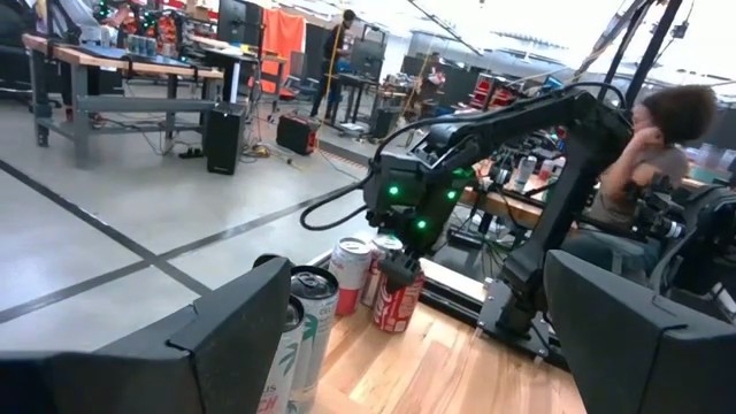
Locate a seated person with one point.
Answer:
[644,173]

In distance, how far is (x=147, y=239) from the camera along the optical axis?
226.6cm

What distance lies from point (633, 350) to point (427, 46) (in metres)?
5.649

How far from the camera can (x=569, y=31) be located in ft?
14.979

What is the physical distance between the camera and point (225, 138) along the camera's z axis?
3.479 metres

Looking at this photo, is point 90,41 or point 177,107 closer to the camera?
point 90,41

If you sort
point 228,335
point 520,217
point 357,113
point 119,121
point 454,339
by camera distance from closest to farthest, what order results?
point 228,335 < point 454,339 < point 520,217 < point 119,121 < point 357,113

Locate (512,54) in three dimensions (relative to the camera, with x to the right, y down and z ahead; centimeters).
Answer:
(187.3, -205.0, 488.2)

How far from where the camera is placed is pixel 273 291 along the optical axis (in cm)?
9.0

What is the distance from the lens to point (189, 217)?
265.1 cm

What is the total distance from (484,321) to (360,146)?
16.502ft

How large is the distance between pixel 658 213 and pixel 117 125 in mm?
3922

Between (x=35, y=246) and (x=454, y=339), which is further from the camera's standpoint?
(x=35, y=246)

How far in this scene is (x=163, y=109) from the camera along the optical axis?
341.2cm

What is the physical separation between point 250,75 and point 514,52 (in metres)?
3.413

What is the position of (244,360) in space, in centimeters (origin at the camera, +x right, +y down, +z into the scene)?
(-2.6, 3.1, 7.6)

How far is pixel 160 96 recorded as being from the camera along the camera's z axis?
3.726 metres

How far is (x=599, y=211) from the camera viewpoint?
5.353 ft
